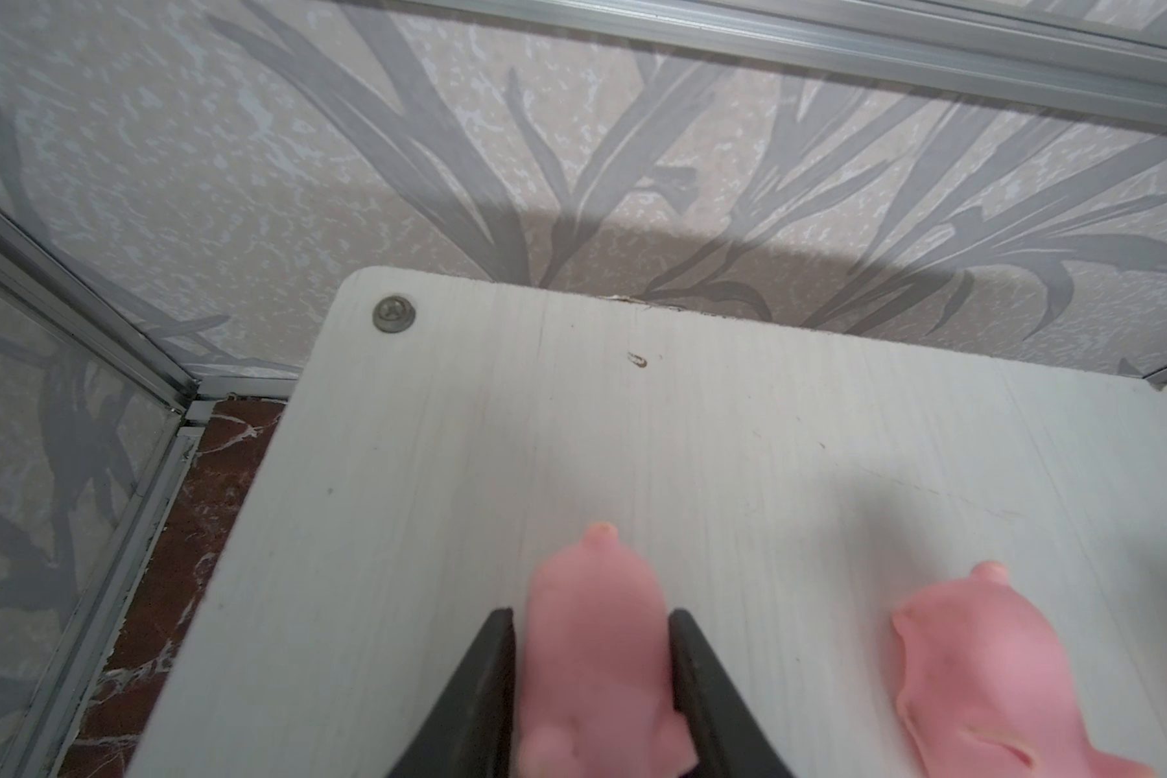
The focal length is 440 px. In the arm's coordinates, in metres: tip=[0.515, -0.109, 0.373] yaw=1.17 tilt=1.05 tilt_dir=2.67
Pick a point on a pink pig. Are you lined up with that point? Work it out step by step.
Pink pig: at (986, 706)
Spot straight below the gripper: (587, 644)
Error right in the picture ≈ 0.079 m
Error up in the picture ≈ -0.012 m
Picture right, in the arm's axes = (cos(yaw), sin(yaw)) = (cos(1.17), sin(1.17)) = (0.390, 0.921)
Picture up, in the arm's axes = (-sin(yaw), cos(yaw)) = (-0.921, 0.390)
Move = error right × picture right + error up × picture up = 0.079 × (0.390, 0.921) + (-0.012) × (-0.921, 0.390) = (0.042, 0.068) m
Target = tip + move = (0.515, -0.109) + (0.042, 0.068) = (0.557, -0.041) m
Length of the move = √(0.042² + 0.068²) = 0.080 m
Lined up (within 0.02 m)? 0.080 ≥ 0.02, so no
